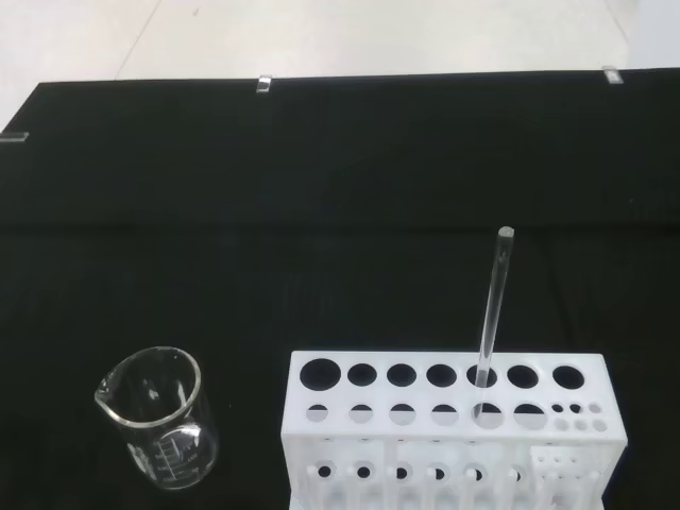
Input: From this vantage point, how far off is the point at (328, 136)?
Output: around 84.9 centimeters
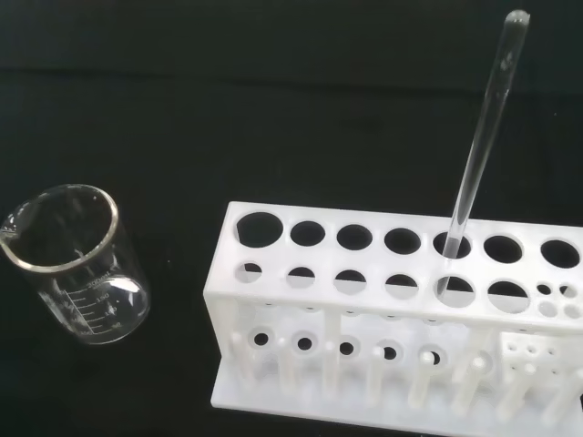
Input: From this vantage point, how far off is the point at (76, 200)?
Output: around 36.4 centimeters
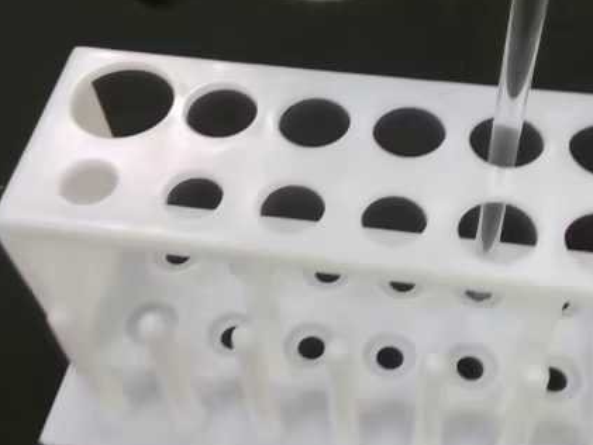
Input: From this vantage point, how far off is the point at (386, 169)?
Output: around 24.5 centimeters
